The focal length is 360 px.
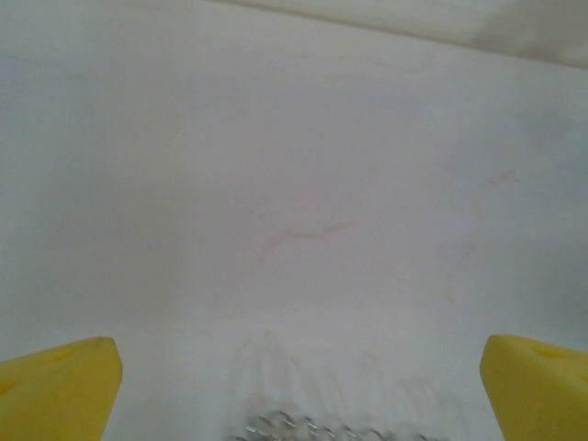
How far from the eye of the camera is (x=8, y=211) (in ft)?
0.782

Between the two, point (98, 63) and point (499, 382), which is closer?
point (499, 382)

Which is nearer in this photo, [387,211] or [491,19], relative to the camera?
[387,211]

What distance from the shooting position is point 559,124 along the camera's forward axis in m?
0.486

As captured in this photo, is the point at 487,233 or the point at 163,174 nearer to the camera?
the point at 163,174

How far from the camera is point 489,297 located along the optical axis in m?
0.318

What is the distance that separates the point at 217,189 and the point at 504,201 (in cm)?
30.1

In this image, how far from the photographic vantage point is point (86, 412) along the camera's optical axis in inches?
3.21

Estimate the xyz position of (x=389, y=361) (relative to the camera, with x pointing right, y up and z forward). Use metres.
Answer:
(0.069, -0.104, 0.264)

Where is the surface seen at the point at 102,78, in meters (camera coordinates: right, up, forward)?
(-0.167, 0.123, 0.311)

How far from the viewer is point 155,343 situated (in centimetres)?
22.7

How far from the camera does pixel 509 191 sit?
392 mm

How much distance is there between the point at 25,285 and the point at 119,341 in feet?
0.223

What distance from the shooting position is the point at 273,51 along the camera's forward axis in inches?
15.27

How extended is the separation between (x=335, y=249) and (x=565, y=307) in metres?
0.232

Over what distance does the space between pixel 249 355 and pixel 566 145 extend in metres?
0.486

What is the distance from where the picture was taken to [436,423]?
0.829 ft
